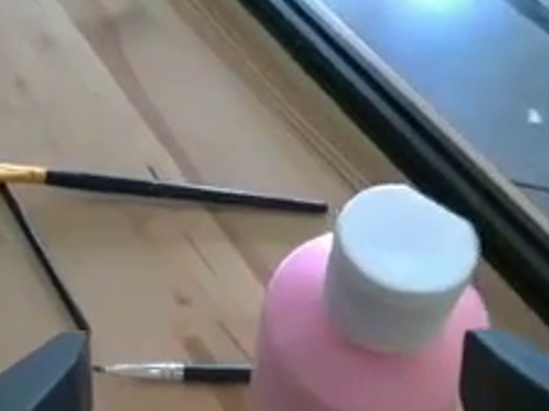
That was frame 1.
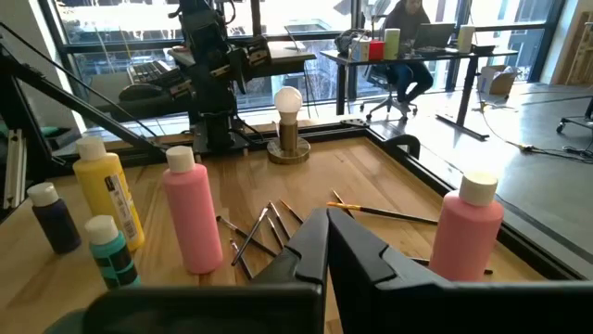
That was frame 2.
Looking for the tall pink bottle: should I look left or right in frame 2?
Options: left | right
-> left
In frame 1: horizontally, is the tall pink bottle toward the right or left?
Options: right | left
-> right
